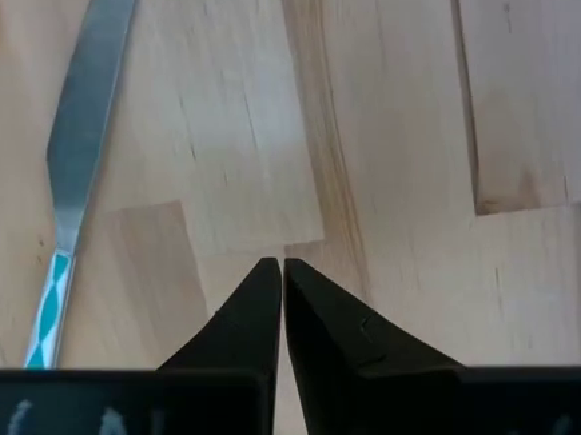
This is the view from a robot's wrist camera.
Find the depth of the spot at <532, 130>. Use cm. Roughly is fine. The depth is 12 centimeters.
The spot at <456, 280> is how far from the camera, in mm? The spot at <456, 280> sits about 136 millimeters away.
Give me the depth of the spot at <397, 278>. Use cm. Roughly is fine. Roughly 14 centimeters.
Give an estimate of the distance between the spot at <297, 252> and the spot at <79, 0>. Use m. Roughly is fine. The distance is about 0.10 meters.
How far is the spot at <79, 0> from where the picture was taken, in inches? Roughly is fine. Somewhere near 5 inches.
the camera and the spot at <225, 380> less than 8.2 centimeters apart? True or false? true
